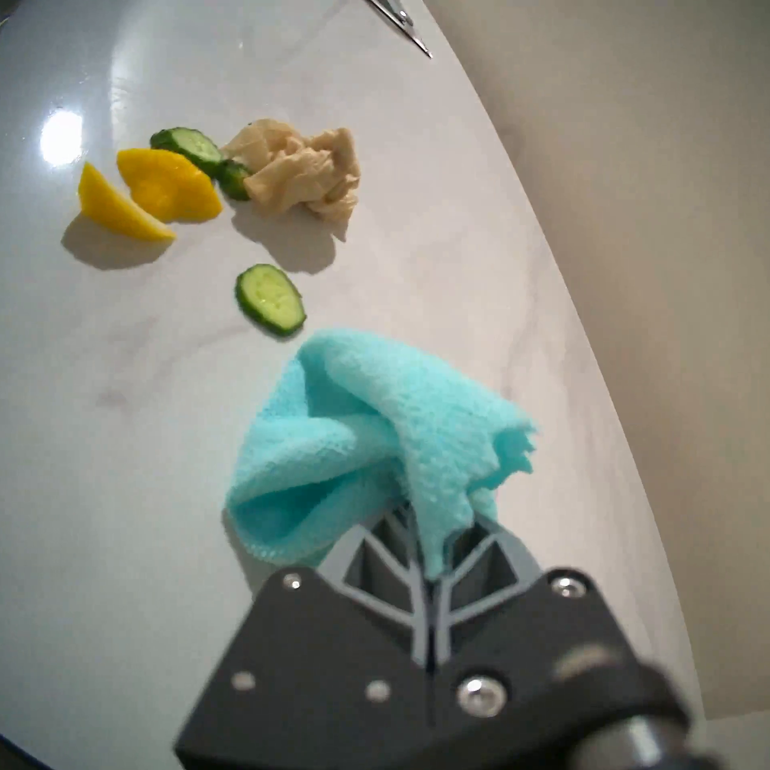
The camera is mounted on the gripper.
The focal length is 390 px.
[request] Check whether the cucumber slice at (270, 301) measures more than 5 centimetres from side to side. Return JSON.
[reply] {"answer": false}
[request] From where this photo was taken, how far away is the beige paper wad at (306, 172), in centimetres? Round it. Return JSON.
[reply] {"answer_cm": 16}
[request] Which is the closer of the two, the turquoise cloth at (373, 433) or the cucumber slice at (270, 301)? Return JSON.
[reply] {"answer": "turquoise cloth"}
